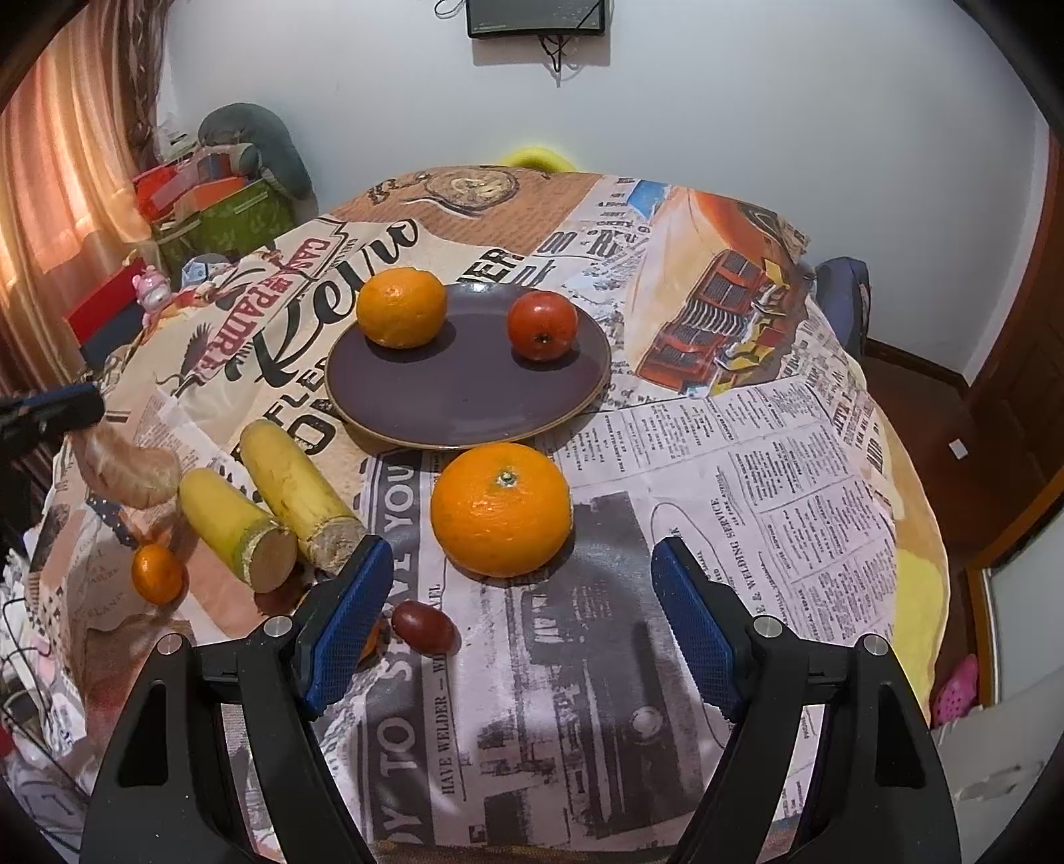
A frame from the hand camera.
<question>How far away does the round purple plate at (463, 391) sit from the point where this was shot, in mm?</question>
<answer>264 mm.</answer>
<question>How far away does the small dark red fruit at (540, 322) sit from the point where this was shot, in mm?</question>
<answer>256 mm.</answer>
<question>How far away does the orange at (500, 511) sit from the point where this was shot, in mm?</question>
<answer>165 mm.</answer>
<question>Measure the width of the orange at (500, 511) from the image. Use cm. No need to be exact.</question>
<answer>Looks like 6 cm.</answer>
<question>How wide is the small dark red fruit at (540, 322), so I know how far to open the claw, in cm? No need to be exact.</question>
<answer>I'd put it at 5 cm.</answer>
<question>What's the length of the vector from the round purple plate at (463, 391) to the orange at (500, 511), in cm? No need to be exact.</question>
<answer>About 12 cm, straight-line.</answer>
